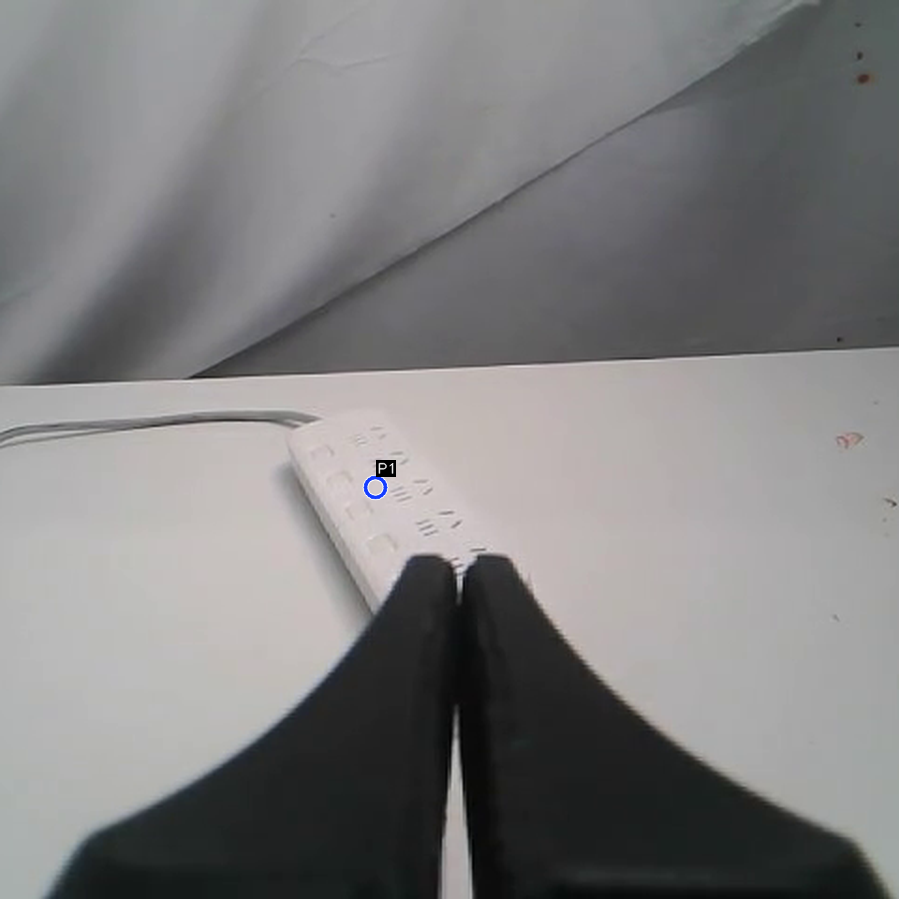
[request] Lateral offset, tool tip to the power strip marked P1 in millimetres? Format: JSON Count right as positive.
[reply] {"right_mm": -39}
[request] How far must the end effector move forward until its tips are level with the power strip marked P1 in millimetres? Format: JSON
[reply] {"value_mm": 383}
